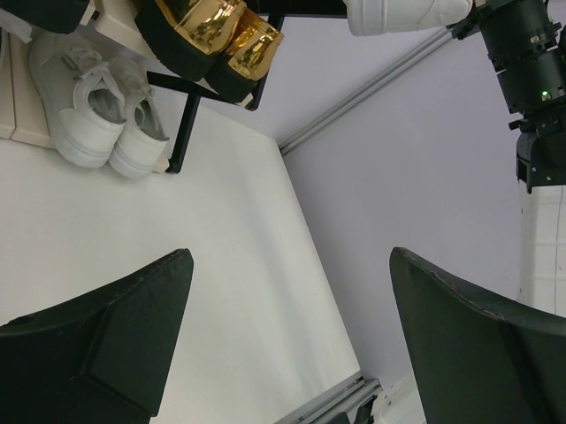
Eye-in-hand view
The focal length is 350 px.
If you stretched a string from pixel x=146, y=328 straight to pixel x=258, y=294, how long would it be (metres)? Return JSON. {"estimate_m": 0.592}
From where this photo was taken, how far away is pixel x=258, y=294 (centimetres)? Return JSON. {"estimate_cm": 68.3}
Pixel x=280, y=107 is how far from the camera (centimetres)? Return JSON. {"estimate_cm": 95.9}
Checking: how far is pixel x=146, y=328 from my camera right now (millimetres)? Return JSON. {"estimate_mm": 105}
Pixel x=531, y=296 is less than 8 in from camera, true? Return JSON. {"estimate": false}
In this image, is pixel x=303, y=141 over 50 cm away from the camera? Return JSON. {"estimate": true}
